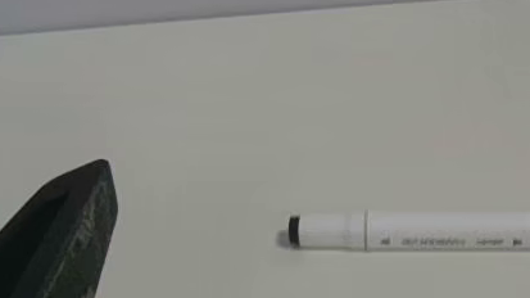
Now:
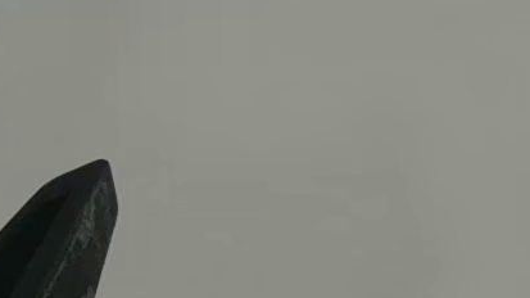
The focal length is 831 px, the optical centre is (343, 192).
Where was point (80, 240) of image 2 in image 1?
on the gripper
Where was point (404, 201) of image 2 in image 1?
out of view
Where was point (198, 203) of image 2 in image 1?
out of view
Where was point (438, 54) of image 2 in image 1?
out of view
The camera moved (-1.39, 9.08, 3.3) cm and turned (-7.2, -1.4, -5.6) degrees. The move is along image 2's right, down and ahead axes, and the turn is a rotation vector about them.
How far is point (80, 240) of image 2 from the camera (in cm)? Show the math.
Match in image 1: it moves with the camera, so can't triangulate
Estimated depth ≈ 10.6 cm
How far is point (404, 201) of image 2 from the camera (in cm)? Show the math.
Match in image 1: out of view, so can't triangulate
Estimated depth ≈ 24.6 cm
